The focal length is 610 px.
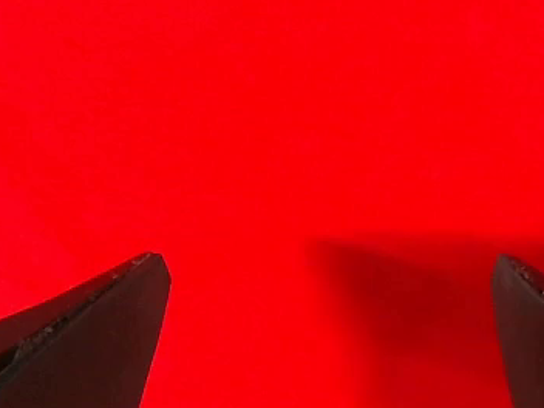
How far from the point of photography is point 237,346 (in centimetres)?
18.6

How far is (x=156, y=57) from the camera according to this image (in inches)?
7.45

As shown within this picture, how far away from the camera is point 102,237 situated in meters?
0.198

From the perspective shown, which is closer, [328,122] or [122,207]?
[328,122]

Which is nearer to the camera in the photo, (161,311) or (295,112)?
(161,311)

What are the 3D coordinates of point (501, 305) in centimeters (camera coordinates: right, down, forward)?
(5.4, 2.4, 13.6)

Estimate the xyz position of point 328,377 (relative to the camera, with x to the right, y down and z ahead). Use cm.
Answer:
(1.7, 5.2, 17.9)

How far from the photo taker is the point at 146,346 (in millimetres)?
139

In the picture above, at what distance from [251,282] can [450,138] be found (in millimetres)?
73

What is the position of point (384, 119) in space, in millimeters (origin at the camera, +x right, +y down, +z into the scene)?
(32, -24, 170)

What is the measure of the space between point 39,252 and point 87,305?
0.342 feet

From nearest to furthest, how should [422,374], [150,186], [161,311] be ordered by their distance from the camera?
1. [161,311]
2. [422,374]
3. [150,186]

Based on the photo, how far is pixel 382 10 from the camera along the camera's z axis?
0.169 m

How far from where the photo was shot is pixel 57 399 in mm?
100

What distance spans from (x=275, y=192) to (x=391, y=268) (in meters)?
0.041

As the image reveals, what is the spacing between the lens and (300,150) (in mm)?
178

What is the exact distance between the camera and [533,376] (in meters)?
0.111

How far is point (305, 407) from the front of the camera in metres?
0.181

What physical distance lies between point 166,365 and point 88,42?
0.102 meters

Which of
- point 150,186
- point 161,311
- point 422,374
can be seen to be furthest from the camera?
point 150,186

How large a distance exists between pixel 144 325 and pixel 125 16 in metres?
0.101

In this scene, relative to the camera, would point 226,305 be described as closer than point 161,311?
No

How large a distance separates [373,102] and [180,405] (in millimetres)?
108
